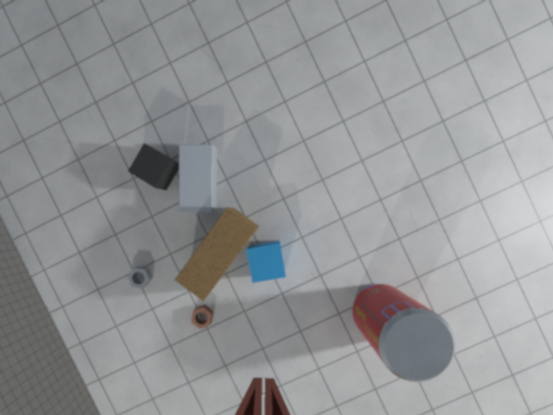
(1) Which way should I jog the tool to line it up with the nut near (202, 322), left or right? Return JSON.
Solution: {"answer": "left"}
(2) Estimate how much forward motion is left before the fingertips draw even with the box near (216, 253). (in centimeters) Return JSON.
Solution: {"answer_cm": 22.6}
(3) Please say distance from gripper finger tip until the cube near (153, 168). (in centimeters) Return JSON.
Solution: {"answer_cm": 31.2}
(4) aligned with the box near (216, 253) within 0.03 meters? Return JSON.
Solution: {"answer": false}
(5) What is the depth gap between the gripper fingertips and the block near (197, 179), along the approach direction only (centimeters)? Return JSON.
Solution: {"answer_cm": 26.5}
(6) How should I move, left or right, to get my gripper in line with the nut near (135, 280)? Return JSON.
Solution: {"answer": "left"}
